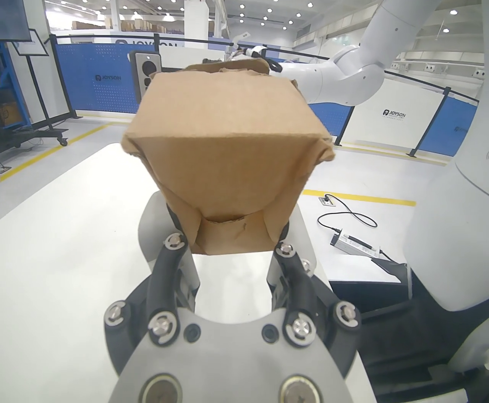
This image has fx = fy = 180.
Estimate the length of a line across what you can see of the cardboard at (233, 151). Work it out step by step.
Actual size: about 9.1 cm
Edge pixels: (179, 71), (283, 226)
Size in pixels = sqrt((283 - 179)^2 + (226 - 71)^2) = 187 px
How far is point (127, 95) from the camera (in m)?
2.670
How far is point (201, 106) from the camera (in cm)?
6.4
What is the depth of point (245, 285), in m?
0.276
